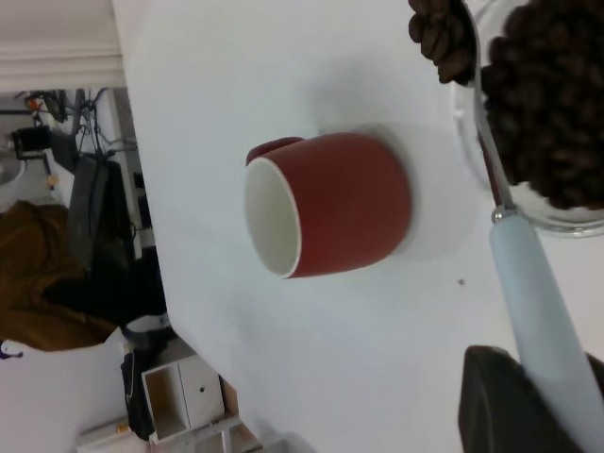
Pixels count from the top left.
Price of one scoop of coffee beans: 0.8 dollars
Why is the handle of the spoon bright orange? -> It isn't orange; it's pale blue.
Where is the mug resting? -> The mug is resting on a white table, next to a clear container of coffee beans.
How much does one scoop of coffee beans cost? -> 0.8 dollars
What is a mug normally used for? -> A mug is normally used for drinking hot drinks such as coffee or tea.
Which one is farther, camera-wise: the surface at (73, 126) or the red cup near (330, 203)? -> The surface at (73, 126).
